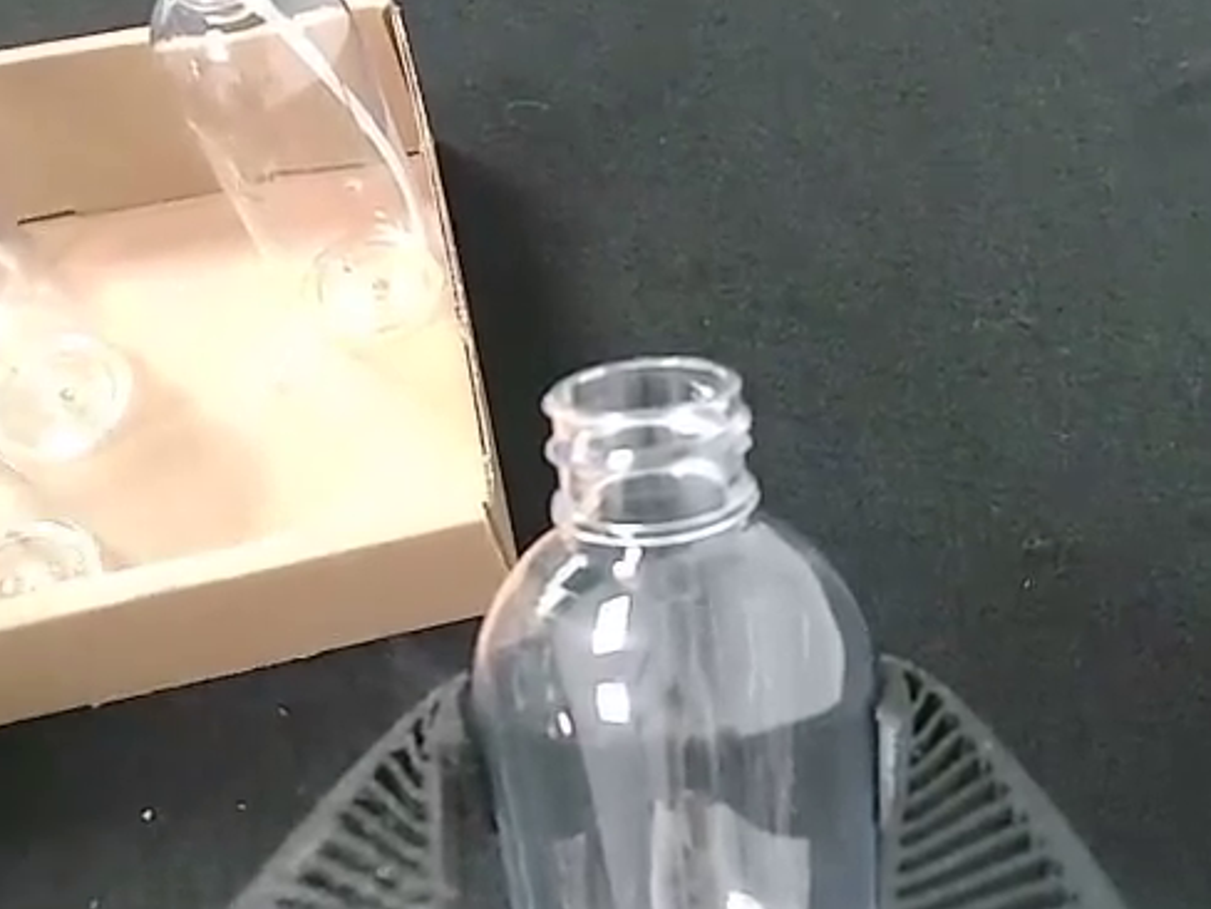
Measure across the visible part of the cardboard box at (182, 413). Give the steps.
Actual span ≈ 16.8 cm
Endpoints: (112, 35), (231, 672)
Span in the image = √((231 - 112)² + (672 - 35)²) = 648 px
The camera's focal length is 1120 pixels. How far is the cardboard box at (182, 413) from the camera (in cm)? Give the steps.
Distance = focal length × actual span / span in the image = 1120 × 16.8 / 648 = 29.0 cm
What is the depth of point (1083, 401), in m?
0.29
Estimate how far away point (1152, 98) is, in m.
0.33
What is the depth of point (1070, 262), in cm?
30.6
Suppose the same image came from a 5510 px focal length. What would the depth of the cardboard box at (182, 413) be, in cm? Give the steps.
Distance = focal length × actual span / span in the image = 5510 × 16.8 / 648 = 142.9 cm
